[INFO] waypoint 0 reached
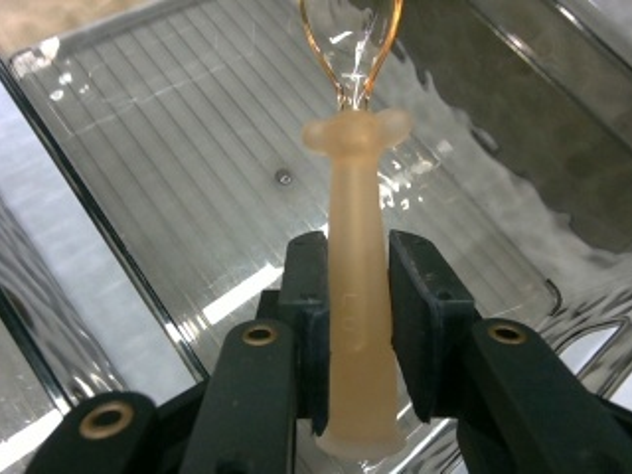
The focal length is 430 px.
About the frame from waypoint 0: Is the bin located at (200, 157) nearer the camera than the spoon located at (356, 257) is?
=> nope
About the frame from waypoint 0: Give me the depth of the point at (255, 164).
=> 0.206 m
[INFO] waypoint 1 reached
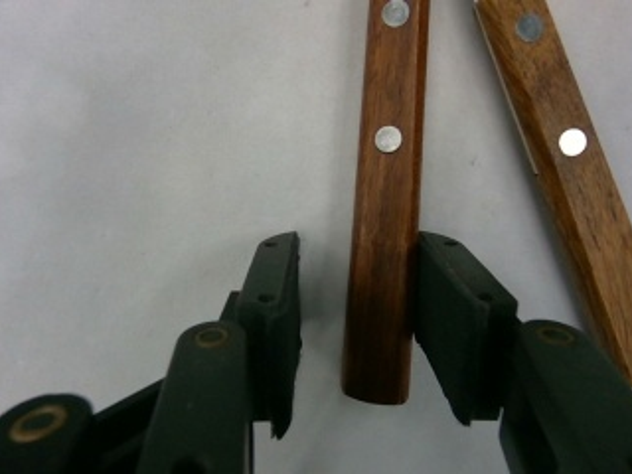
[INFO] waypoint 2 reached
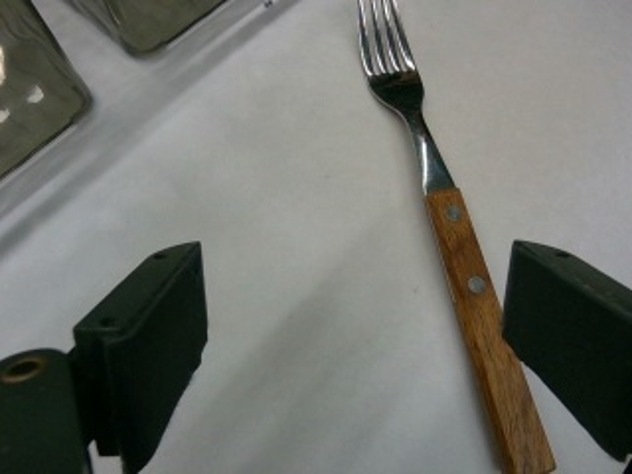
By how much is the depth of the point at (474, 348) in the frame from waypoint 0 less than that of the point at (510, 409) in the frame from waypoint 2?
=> 0.067 m
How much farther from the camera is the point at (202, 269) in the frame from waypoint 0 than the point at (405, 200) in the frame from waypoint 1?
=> 0.089 m
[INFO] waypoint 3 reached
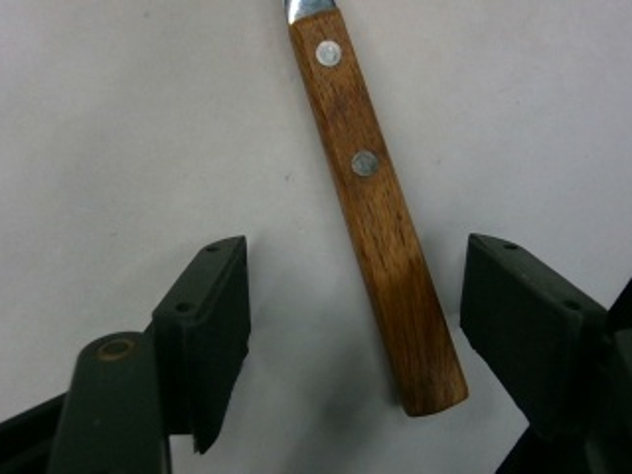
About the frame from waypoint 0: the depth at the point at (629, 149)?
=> 0.144 m
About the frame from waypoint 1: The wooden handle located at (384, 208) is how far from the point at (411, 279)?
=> 0.017 m
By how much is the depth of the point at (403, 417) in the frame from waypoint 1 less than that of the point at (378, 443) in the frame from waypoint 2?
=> 0.028 m
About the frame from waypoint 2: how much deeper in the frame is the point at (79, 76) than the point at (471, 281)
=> 0.023 m
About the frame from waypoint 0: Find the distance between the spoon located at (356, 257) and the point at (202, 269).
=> 0.112 m
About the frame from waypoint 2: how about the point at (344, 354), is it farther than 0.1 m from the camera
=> yep
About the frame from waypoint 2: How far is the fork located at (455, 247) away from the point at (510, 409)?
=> 0.055 m
